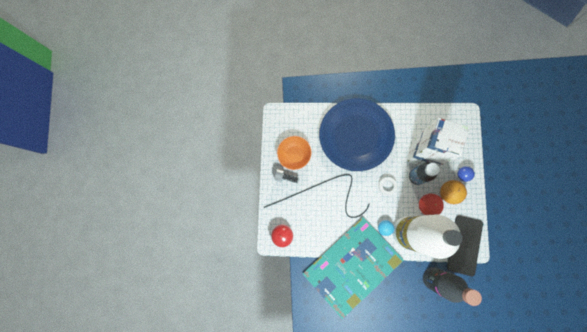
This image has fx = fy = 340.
3D dist the book located at (353, 268) to the ball located at (385, 228)	13.9 cm
3D dist the bowl located at (294, 153) to the bottle located at (428, 235)	44.3 cm
3D dist pixel (440, 200) to pixel (423, 237)	23.9 cm
3D dist pixel (282, 51) to pixel (80, 25)	128.9 cm
3D dist pixel (311, 223) to pixel (469, 229)	42.4 cm
lens-to-pixel (80, 25) distance	210.2 cm
the bowl located at (294, 153) depth from viewpoint	97.5 cm
